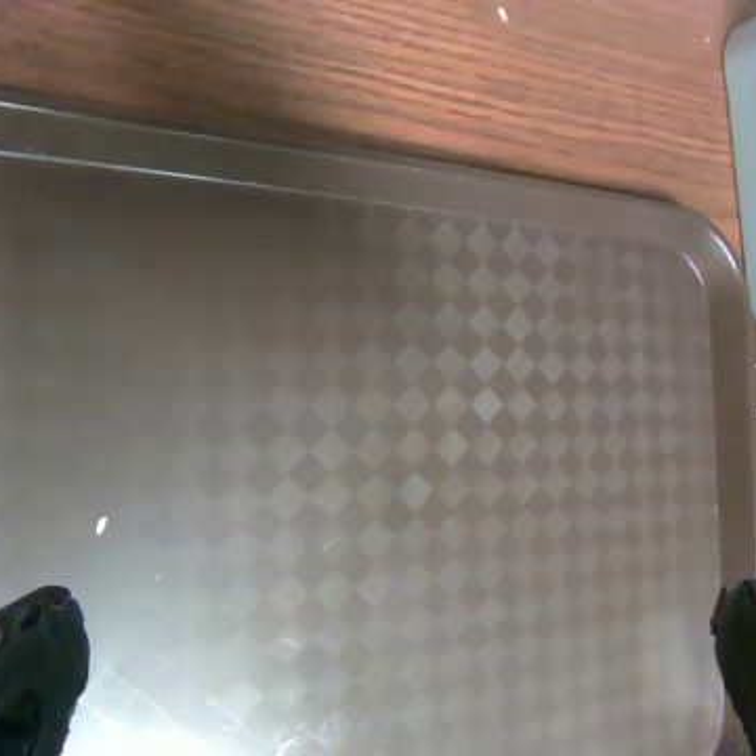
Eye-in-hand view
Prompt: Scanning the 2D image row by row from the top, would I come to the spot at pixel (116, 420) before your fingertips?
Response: Yes.

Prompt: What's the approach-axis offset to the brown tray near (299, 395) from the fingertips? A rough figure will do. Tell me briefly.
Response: 162 mm or so.

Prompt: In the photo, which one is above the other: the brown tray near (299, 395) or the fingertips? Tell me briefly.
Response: The brown tray near (299, 395) appears above the fingertips in the photo.

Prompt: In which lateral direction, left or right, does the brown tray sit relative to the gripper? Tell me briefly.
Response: The brown tray? left.

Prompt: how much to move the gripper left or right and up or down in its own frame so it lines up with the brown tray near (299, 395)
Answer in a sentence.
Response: It's 37 mm left and 49 mm down in the gripper's frame.

